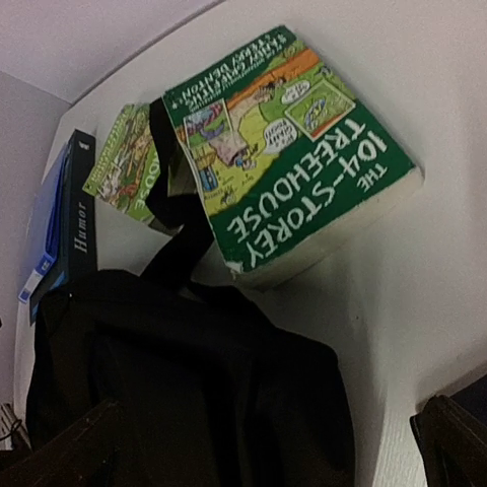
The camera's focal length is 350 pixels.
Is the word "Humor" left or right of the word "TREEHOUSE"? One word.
Left
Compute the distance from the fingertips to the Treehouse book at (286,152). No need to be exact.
18 centimetres
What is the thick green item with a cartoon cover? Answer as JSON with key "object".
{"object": "book"}
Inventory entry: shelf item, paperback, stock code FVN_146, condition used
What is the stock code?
FVN_146
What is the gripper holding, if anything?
Nothing visible
